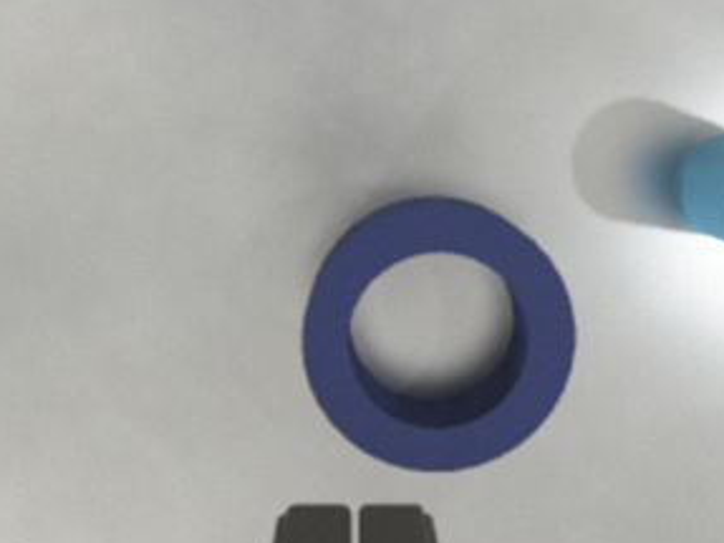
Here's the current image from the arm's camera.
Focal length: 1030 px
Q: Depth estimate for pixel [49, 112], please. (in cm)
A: 47.0
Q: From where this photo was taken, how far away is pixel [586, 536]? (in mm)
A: 497
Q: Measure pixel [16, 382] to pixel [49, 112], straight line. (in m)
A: 0.128
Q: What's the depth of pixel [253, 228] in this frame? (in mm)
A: 477
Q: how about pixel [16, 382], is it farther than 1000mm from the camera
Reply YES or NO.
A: NO
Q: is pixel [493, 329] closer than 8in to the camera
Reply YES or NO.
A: NO
